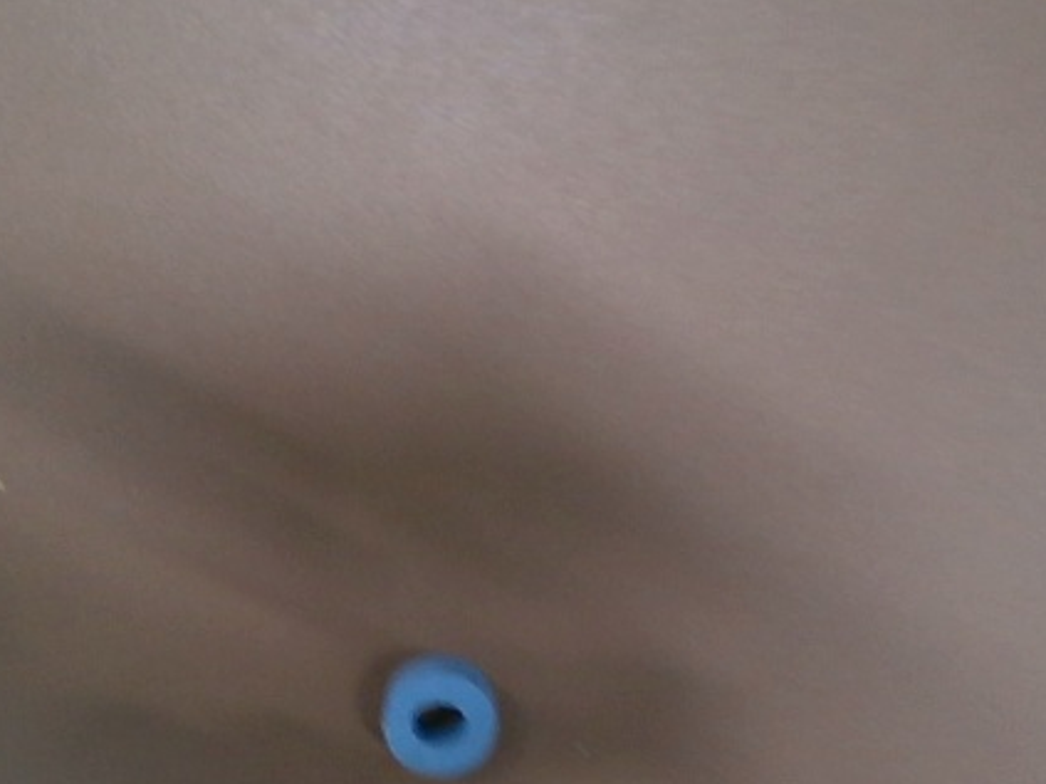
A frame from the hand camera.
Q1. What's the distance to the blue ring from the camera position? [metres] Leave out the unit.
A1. 0.208

